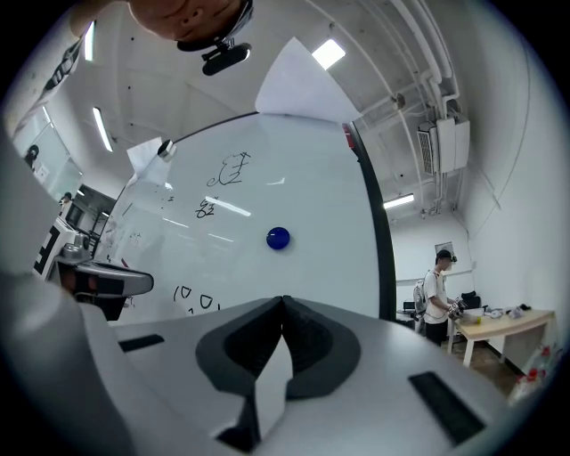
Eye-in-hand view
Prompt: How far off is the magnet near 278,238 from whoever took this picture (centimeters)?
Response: The magnet near 278,238 sits about 16.3 centimeters away.

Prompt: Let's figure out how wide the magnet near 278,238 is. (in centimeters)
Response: About 2.9 centimeters.

